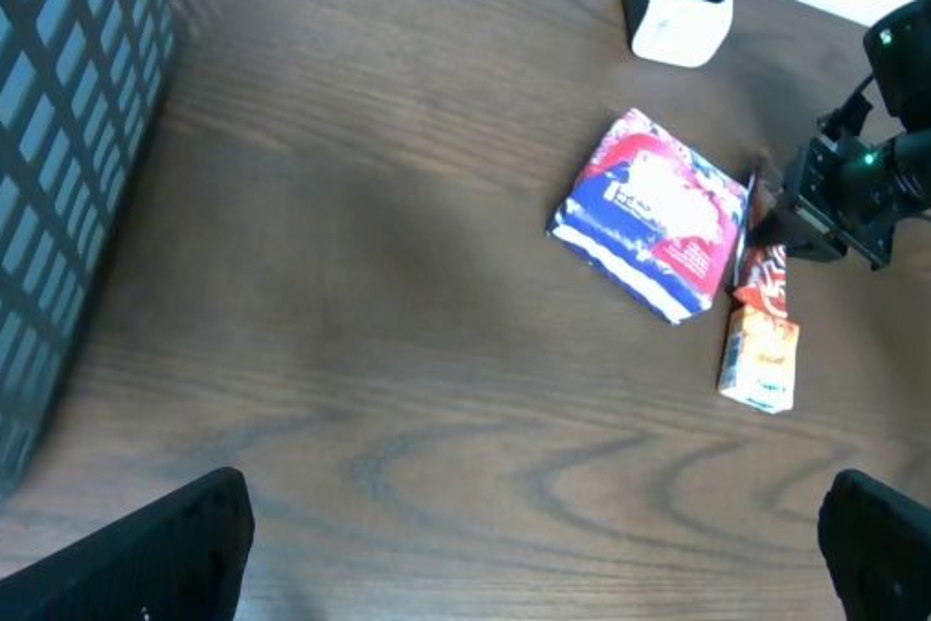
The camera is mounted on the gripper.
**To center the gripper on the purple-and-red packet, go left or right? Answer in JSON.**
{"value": "right"}

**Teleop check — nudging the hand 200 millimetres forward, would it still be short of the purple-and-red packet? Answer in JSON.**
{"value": true}

